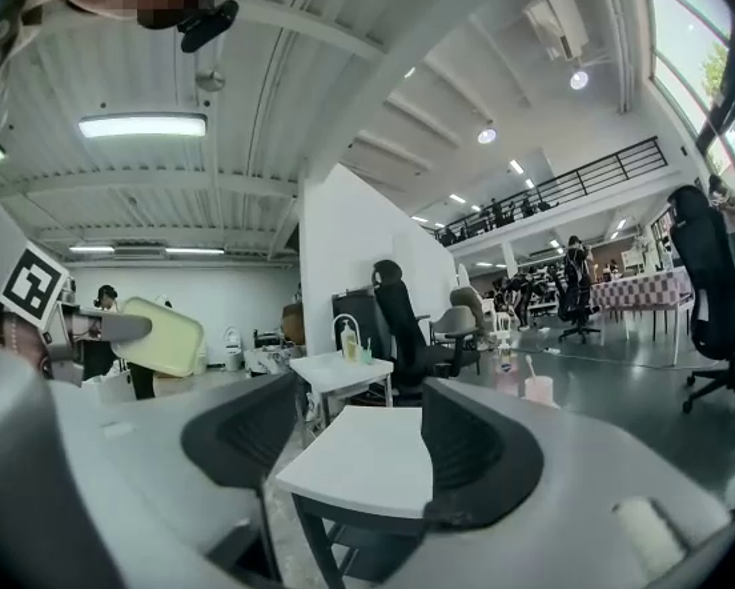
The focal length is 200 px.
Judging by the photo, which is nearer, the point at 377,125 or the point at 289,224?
the point at 289,224

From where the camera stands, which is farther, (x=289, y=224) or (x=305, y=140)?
(x=289, y=224)

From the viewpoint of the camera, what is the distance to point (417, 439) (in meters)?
0.466

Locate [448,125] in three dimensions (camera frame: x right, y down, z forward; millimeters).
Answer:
(2510, -5002, 4663)

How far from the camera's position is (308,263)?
187.3cm

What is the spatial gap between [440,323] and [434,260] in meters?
2.442

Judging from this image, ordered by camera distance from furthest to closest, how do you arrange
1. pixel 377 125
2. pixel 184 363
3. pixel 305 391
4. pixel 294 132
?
pixel 377 125 > pixel 305 391 > pixel 294 132 > pixel 184 363

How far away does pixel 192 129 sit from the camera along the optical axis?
888mm

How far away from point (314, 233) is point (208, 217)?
236.7 centimetres

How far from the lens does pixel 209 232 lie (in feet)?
10.137

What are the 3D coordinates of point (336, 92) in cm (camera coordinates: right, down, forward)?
(-23.6, -163.5, 116.5)

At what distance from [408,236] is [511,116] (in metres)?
5.728

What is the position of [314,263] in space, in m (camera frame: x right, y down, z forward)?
(-0.520, -0.307, 1.921)

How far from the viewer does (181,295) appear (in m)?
3.501

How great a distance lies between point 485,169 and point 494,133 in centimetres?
150.3

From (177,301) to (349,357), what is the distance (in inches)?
180.18

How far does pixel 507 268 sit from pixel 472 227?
1969 millimetres

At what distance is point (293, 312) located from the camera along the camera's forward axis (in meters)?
2.805

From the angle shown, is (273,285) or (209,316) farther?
(273,285)

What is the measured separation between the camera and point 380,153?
5571 mm

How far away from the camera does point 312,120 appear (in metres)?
1.408

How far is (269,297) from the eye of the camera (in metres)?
4.678

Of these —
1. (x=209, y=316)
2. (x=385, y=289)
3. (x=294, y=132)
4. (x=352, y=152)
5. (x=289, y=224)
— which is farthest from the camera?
(x=352, y=152)
